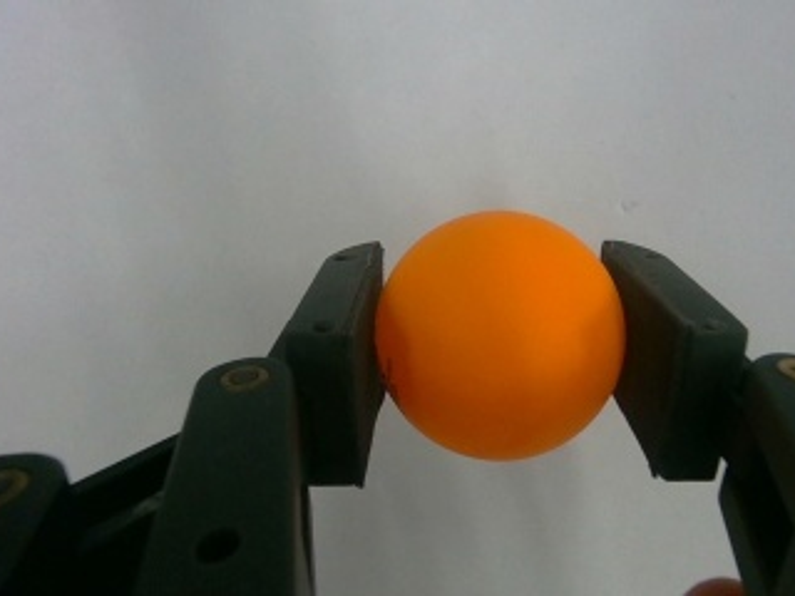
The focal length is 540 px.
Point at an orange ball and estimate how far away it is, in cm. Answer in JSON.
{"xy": [500, 331], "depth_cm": 7.7}
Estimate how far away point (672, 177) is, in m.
0.15
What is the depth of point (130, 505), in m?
0.06
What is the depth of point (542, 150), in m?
0.15
